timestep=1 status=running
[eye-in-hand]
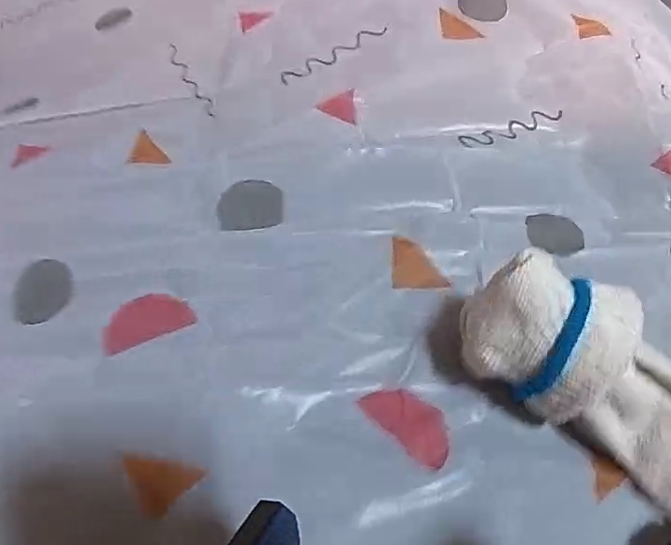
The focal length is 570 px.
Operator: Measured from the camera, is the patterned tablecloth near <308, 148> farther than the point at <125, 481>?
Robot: Yes
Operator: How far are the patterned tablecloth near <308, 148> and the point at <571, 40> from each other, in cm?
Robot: 17.2
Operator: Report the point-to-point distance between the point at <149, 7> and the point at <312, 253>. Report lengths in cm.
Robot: 28.5
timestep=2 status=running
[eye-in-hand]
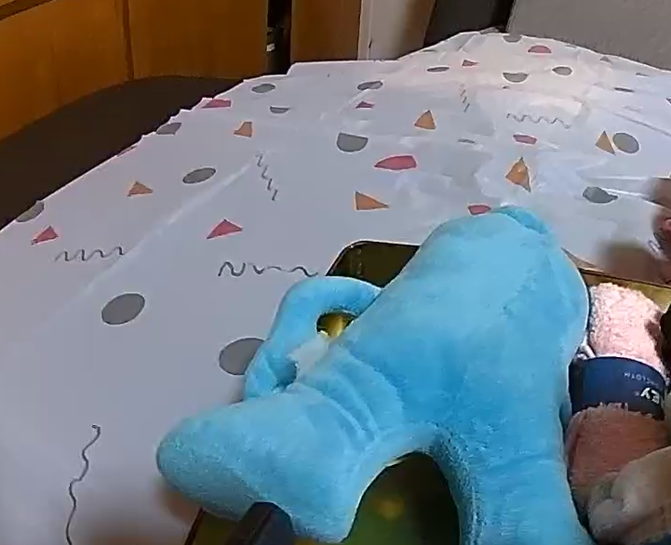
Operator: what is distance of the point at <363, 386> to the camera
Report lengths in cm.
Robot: 18.2
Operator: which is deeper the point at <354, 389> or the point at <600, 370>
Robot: point at <600, 370>
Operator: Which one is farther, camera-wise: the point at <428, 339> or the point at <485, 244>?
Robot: point at <485, 244>
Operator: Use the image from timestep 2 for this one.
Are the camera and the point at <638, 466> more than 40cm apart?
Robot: No
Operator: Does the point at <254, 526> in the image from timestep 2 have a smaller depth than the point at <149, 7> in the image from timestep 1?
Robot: Yes
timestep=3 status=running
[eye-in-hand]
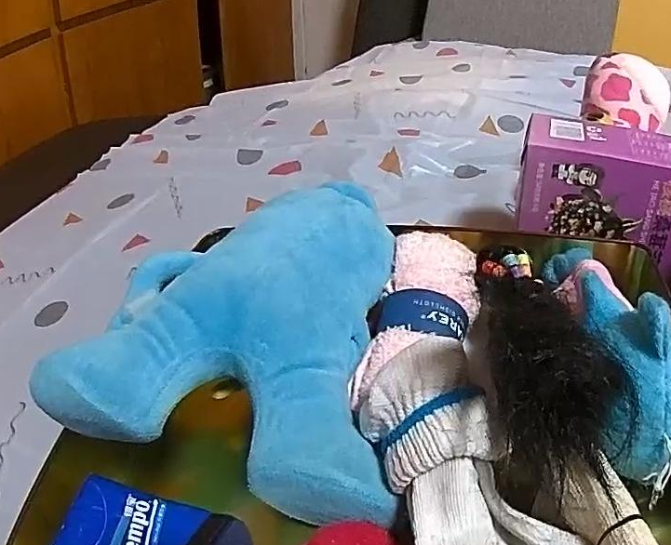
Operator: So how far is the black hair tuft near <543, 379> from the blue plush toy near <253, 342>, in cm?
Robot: 12.1
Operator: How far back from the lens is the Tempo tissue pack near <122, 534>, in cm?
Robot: 20.1
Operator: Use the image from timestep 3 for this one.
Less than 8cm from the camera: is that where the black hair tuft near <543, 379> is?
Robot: No
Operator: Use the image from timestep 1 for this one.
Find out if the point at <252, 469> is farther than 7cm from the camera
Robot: Yes
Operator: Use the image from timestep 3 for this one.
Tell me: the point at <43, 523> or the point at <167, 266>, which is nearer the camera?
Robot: point at <43, 523>
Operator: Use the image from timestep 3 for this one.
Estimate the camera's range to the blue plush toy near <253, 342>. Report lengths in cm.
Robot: 24.0
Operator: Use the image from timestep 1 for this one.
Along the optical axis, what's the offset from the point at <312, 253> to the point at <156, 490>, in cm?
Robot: -6.0
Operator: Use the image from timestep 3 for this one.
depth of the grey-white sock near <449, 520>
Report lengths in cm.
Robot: 18.0
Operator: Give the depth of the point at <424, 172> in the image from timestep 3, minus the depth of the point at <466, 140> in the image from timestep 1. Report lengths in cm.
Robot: 22.8
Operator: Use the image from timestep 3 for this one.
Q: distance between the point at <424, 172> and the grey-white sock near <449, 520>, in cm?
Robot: 37.5
